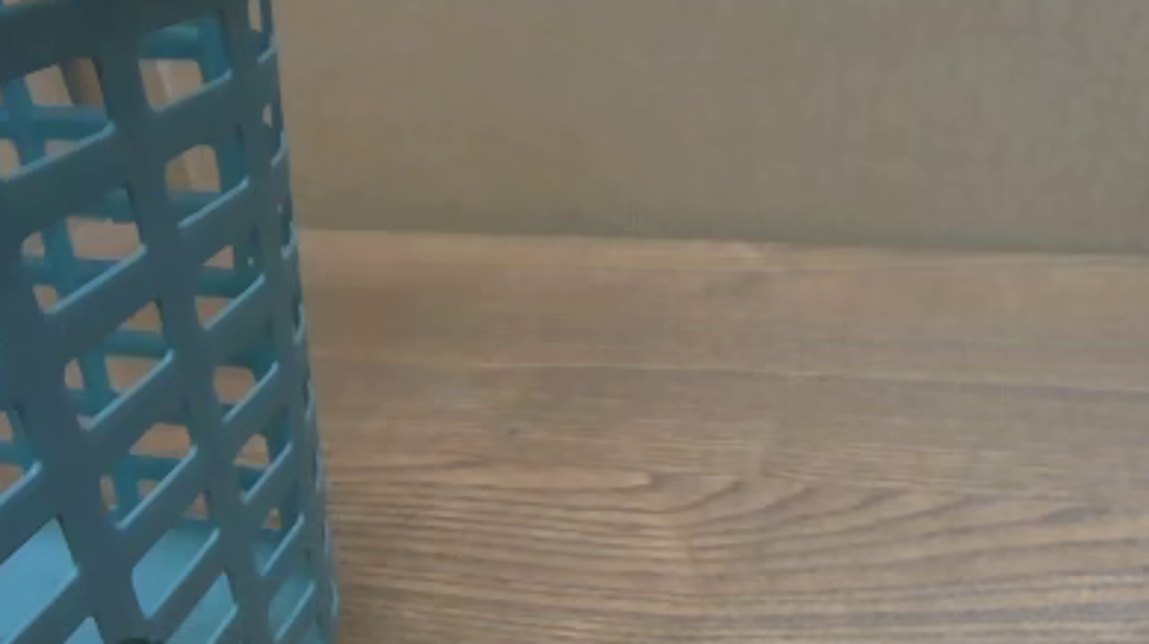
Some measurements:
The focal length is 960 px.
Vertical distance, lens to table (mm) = 249
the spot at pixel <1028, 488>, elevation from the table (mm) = 0
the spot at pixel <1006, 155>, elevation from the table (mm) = 58
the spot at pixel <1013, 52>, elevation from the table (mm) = 120
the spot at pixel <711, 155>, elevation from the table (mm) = 53
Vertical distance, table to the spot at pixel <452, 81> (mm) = 98
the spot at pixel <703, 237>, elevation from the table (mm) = 0
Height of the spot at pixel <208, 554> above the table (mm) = 113
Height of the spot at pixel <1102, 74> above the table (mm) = 108
